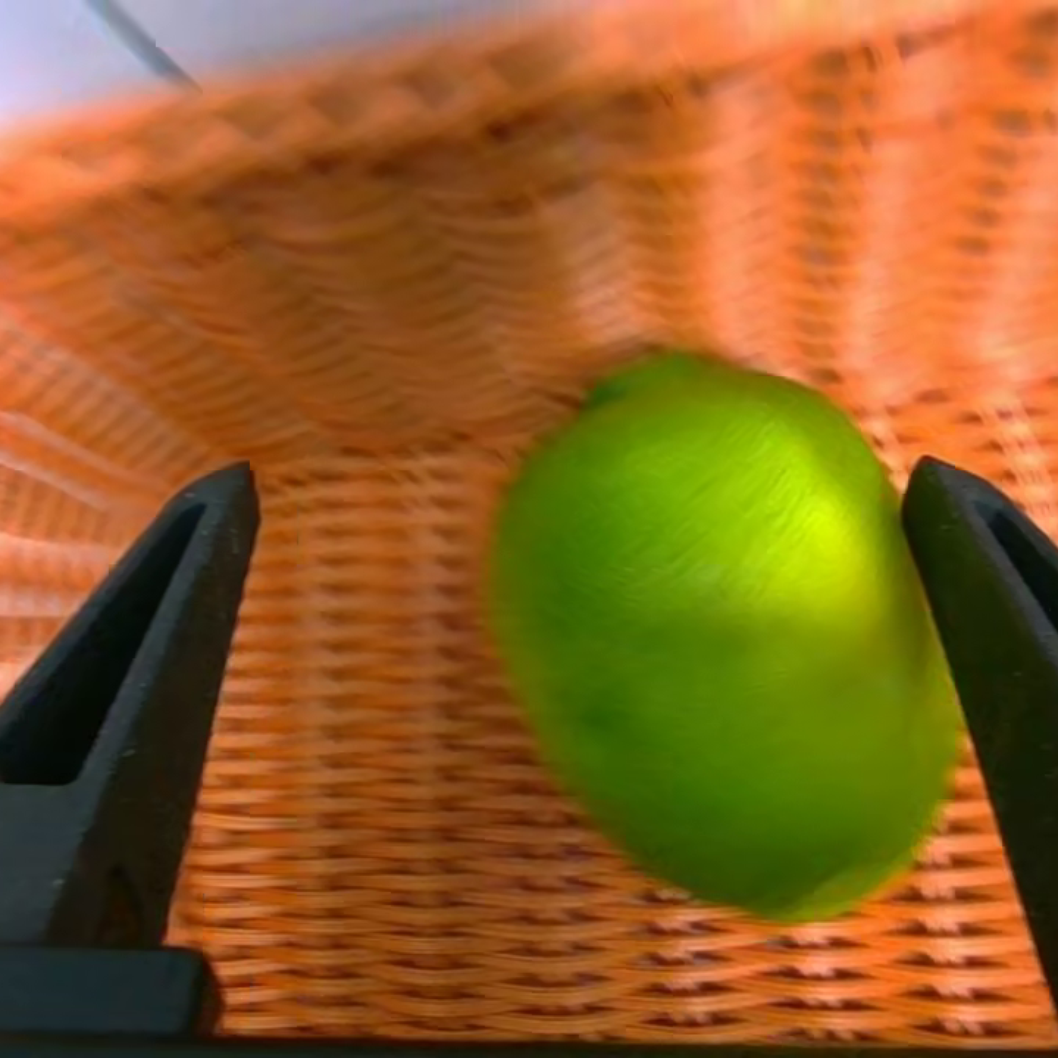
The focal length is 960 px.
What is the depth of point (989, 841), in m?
0.170
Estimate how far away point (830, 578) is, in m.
0.121
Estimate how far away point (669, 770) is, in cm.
12.5
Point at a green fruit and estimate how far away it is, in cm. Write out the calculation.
Location: (710, 612)
Opposite edges: (528, 715), (914, 573)
Size in the image = sqrt((914 - 528)^2 + (715 - 573)^2) = 411 px
Physical size: about 5.6 cm
Depth = focal length * physical size / size in the image = 960 * 5.6 / 411 = 13.1 cm
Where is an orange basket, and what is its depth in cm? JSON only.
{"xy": [1036, 218], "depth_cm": 14.0}
